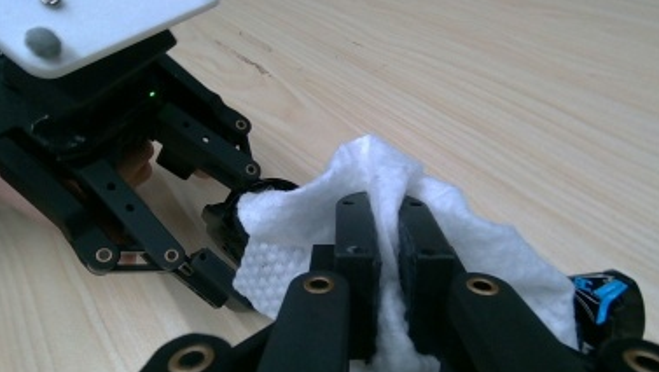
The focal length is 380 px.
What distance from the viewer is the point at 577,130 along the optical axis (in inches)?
9.05

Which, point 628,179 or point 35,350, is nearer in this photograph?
point 35,350

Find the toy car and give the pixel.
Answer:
(602, 306)

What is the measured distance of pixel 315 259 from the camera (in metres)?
0.09

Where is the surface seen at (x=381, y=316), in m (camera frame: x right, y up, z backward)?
(0.011, -0.028, -0.080)

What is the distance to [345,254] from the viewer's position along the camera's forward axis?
2.88 inches

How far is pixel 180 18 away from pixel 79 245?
84 millimetres

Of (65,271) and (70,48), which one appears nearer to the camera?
(70,48)

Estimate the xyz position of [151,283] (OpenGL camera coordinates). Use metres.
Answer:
(-0.091, -0.050, -0.194)

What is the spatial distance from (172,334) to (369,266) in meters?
0.14

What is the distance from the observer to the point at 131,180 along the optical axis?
19.5cm

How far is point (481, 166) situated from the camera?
220mm

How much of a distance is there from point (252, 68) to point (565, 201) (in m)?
0.25

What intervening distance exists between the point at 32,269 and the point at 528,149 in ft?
0.95

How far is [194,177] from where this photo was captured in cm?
24.4

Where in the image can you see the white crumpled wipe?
(380,203)

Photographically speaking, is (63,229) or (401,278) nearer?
(401,278)

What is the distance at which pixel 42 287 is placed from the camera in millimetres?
201

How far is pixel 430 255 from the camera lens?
7.3cm
